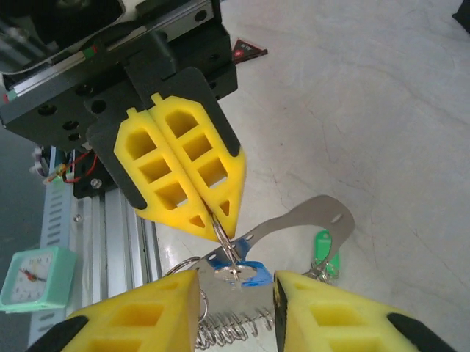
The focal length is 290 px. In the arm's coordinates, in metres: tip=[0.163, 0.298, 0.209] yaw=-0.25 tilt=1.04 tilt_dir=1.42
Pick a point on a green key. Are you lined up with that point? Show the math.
Green key: pixel (323, 253)
Spot straight below the gripper: (273, 333)
Offset right in the image ~ 0.055 m
Offset up in the image ~ 0.069 m
Image right, in the arm's axes = (cos(yaw), sin(yaw)) = (cos(-0.25), sin(-0.25)) = (0.969, -0.247)
Image up, in the arm's axes = (-sin(yaw), cos(yaw)) = (0.247, 0.969)
Move = offset right * image right + offset up * image up = 0.055 * (0.969, -0.247) + 0.069 * (0.247, 0.969) = (0.070, 0.053) m
New position = tip + move = (0.163, 0.298) + (0.070, 0.053) = (0.233, 0.351) m
Length of the move = sqrt(0.070**2 + 0.053**2) = 0.088 m
Lined up (within 0.02 m)? 0.088 >= 0.02, so no
